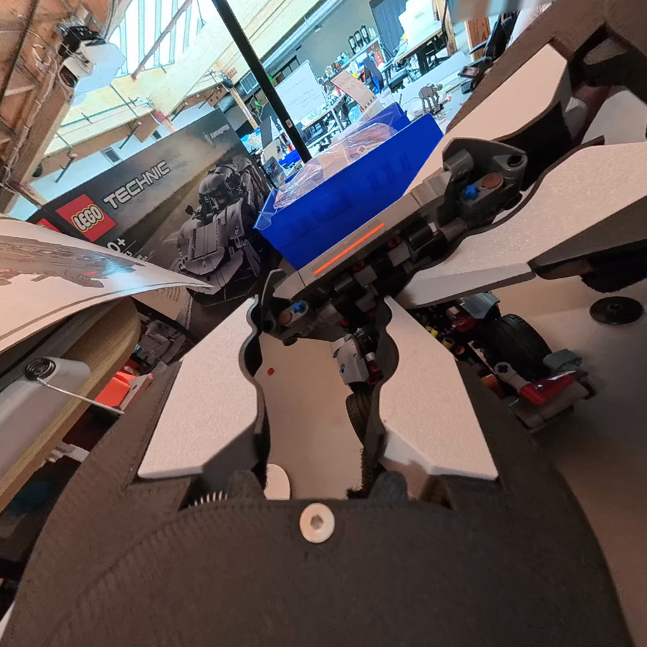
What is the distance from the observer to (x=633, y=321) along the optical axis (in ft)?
0.580

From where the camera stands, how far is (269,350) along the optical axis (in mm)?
375

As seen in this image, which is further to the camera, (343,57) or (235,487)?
(343,57)

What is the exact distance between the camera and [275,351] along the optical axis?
36.7cm

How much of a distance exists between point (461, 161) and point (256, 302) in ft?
0.321

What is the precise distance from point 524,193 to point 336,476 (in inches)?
12.30

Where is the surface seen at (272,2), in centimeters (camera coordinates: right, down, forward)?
(-80.3, -498.0, 444.5)

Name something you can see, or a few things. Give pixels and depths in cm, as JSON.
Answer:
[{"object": "half-built car", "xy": [507, 351], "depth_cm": 15.8}, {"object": "bench", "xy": [584, 464], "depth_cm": 14.5}]

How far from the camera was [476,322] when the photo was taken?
0.550ft

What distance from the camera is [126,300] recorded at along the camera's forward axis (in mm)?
193

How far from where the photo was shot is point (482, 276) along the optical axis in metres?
0.113

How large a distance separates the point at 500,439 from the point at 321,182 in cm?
42.5

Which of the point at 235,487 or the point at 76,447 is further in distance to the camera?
the point at 76,447

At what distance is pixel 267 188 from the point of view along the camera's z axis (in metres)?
0.590

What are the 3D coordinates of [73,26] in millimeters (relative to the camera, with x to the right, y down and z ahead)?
(-2681, -3174, 3023)

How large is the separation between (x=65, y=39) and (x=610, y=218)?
5103 millimetres

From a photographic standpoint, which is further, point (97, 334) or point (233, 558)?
point (97, 334)

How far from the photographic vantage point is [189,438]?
0.067 metres
